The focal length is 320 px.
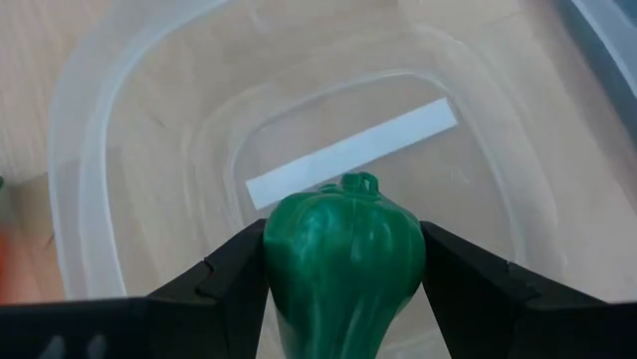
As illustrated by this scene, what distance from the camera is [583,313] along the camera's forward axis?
0.05 metres

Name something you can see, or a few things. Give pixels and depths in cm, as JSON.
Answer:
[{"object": "tupperware", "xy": [109, 130], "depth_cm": 13.8}]

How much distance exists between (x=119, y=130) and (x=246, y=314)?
10.9cm

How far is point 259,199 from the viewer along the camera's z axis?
0.13 m

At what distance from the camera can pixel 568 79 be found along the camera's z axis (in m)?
0.13

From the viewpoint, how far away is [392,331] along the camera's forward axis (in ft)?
0.40

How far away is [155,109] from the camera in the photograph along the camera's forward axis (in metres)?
0.14

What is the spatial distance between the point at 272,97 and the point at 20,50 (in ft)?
0.39

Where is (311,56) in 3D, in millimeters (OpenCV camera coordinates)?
(-4, -52, 132)

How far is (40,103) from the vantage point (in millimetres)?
142

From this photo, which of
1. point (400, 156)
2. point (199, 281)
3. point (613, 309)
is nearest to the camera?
point (613, 309)

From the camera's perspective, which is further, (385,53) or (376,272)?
(385,53)

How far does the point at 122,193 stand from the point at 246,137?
58 mm

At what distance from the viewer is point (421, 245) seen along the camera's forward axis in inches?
3.36

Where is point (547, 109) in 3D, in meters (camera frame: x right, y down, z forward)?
(0.089, -0.029, 0.126)

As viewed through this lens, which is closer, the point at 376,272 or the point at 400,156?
the point at 376,272

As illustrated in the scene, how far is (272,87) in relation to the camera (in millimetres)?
132

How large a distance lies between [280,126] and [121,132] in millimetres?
70
